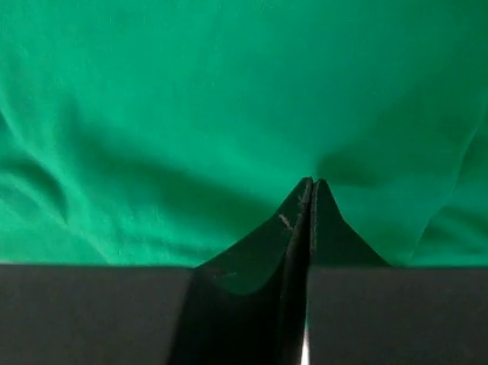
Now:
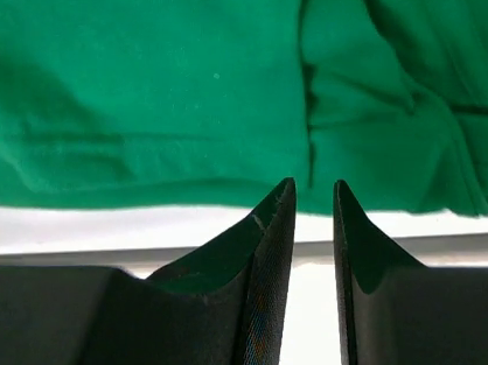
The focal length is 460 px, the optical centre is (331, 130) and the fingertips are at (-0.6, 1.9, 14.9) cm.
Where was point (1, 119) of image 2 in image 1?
[95, 210]
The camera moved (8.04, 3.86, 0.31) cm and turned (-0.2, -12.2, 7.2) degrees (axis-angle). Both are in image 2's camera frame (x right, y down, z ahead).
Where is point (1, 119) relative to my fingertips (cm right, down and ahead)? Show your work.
Same point in image 1: (95, 210)
Lens distortion: small
Corrected for the turn = (95, 210) rotated by (0.2, 12.2, -7.2) degrees = (218, 223)
Disparity in x = 218 − 1 = 217 px
Pixels from centre = 218 − 331 = -113 px
Depth = (focal length × move right − pixels from centre × move ahead) ÷ disparity = (460 × 8.04 − (-113) × 0.31) ÷ 217 = (3698.4 − (-35.03)) ÷ 217 = 3733.43 ÷ 217 = 17.2 cm
Right of the camera ≈ -12.5 cm
Down from the camera ≈ -0.4 cm
Offset = (right, down, depth) − fingertips = (-12.5, -0.4, 17.2) − (-0.6, 1.9, 14.9) = (-11.9, -2.3, 2.3) cm
Would the fingertips close on that exact spot? no
